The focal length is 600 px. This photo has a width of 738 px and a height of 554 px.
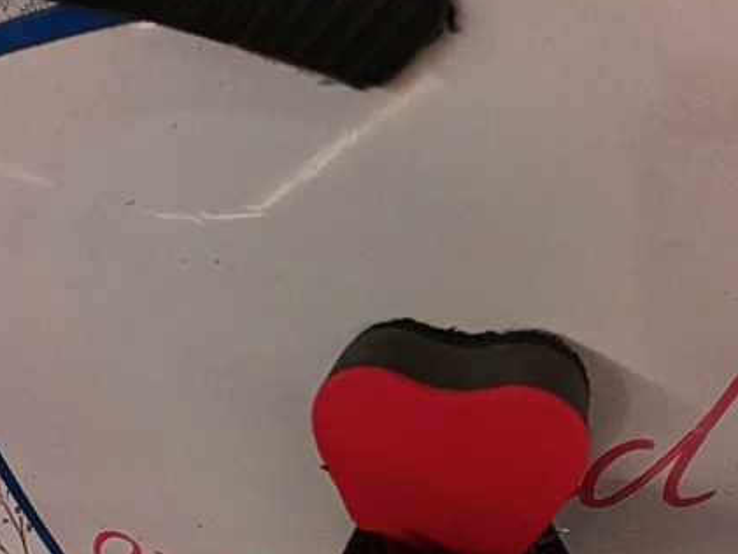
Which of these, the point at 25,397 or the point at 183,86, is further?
the point at 25,397

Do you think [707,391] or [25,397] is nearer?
[707,391]

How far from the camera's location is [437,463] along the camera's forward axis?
0.255 ft

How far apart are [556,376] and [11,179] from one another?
0.325 feet

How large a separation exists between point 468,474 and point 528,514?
1.0cm

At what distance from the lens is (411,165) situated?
81mm

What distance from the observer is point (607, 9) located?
6.5 cm

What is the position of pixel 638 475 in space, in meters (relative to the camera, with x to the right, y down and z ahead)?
(0.049, 0.038, 0.099)

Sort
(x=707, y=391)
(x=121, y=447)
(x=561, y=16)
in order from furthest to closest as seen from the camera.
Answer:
(x=121, y=447) → (x=707, y=391) → (x=561, y=16)

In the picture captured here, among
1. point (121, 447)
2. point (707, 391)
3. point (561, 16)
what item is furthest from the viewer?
point (121, 447)

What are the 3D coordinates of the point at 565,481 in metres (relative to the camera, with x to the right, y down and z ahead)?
(0.025, 0.027, 0.073)

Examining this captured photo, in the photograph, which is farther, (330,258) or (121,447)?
(121,447)

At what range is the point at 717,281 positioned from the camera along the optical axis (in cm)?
7.9

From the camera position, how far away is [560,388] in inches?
2.88

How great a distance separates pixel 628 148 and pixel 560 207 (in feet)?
0.042

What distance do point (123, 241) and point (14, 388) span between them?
6.0 cm

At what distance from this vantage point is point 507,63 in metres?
0.072

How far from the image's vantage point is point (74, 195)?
9.6 centimetres

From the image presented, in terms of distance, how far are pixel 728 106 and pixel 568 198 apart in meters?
0.026

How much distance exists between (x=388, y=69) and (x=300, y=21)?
0.041 feet

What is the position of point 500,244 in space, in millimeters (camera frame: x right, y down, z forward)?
(19, -5, 84)

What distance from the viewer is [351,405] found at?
79 mm

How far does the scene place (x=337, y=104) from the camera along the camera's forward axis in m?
0.079
